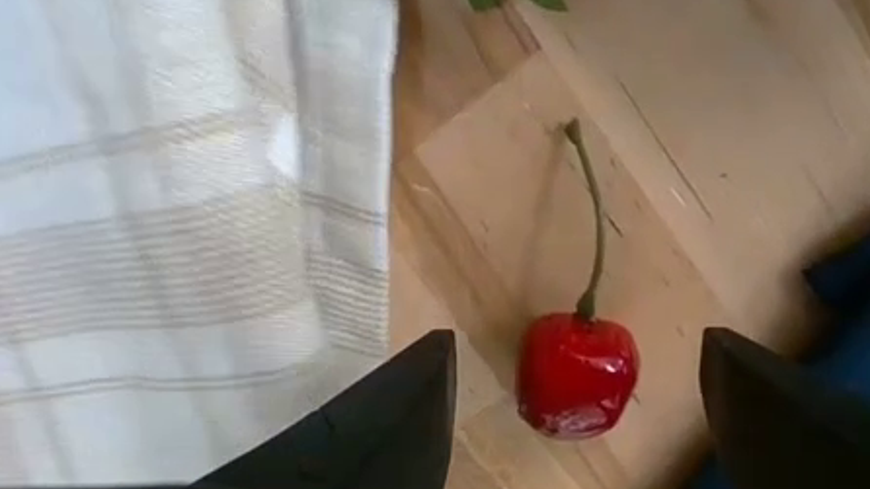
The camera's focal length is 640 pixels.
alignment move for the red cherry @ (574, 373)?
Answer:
Left by 0.3 cm; down by 0.2 cm
